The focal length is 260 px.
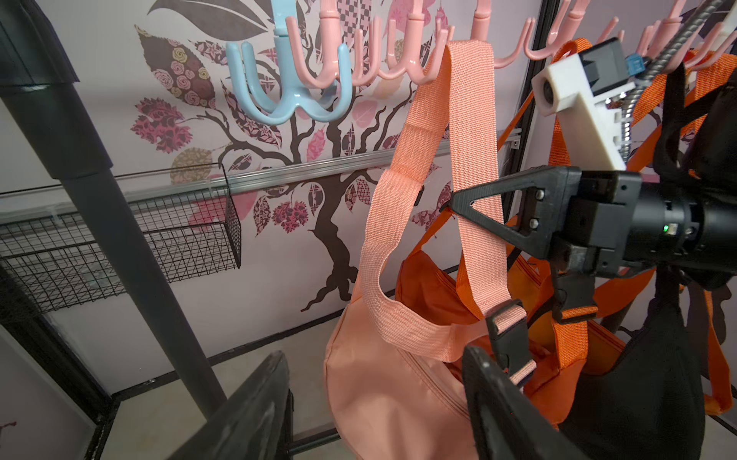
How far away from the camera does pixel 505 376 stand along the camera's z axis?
0.252 feet

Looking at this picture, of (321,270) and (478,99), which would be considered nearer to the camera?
(478,99)

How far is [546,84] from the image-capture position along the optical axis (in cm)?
19.8

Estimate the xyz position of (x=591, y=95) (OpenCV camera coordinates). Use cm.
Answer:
(15.1, -8.1, 17.7)

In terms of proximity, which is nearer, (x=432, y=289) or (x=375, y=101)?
(x=432, y=289)

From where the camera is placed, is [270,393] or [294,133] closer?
[270,393]

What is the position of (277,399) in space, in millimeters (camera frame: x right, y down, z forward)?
(-31, 56, 86)

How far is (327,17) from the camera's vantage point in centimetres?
14.8

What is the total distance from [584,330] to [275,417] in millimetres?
258

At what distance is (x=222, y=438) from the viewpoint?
58 mm

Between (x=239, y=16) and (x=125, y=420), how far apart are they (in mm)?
772

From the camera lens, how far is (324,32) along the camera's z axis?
15.1cm

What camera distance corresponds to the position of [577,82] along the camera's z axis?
18.0cm

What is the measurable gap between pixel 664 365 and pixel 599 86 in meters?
0.29

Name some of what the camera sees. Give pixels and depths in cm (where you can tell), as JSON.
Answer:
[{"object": "rack post", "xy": [131, 247], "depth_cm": 16.6}, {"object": "pink hook", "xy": [399, 73]}, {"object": "blue hook", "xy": [295, 99], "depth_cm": 15.6}]

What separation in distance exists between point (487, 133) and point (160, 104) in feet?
1.71

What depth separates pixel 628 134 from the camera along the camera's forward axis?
179 mm

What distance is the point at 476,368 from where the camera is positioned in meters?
0.08
